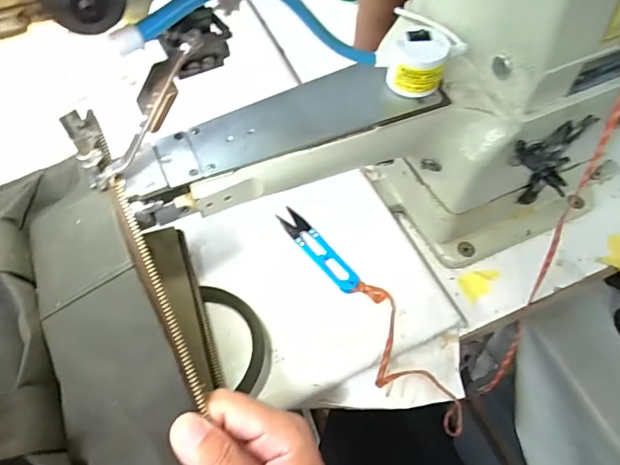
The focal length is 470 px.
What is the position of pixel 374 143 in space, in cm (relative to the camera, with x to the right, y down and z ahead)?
(4.4, -6.1, 32.5)

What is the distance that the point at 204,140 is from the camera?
0.304 metres

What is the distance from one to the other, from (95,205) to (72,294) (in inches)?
2.12

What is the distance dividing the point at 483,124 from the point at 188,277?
0.822 feet

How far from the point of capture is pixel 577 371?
0.574 metres

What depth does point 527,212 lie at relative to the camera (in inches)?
17.40

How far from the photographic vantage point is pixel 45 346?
273 millimetres

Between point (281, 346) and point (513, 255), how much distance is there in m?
0.225

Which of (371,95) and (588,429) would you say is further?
(588,429)

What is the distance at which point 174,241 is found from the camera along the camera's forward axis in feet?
1.315

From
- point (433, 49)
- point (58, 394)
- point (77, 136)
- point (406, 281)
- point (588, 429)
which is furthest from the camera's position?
point (588, 429)

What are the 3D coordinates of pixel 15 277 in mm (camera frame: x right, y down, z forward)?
(-182, 28, 283)

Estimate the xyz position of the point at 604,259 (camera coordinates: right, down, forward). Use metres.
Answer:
(0.264, 0.024, 0.433)

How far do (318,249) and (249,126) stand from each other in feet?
0.465

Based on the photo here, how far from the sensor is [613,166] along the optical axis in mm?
470

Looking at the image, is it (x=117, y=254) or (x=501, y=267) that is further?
(x=501, y=267)

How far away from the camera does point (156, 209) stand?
29.2 cm

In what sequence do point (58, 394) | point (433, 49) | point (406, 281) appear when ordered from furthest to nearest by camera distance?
point (406, 281) > point (433, 49) > point (58, 394)

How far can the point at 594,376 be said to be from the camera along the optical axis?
0.567 m

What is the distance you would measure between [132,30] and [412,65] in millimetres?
183

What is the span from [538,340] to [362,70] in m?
0.448

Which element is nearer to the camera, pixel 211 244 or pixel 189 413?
pixel 189 413

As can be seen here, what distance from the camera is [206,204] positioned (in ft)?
0.995
